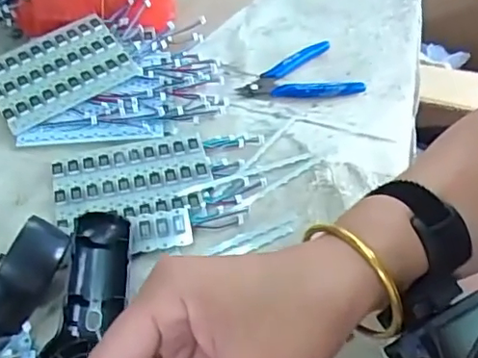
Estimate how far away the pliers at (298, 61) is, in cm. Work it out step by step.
Edges: (238, 93), (363, 82)
Physical size across the line of sight ≈ 12.3 cm
Size in pixels = √((363 - 238)² + (93 - 82)²) = 125 px
Focal length ≈ 580 px
Distance = focal length · physical size / size in pixels = 580 · 12.3 / 125 = 57.1 cm
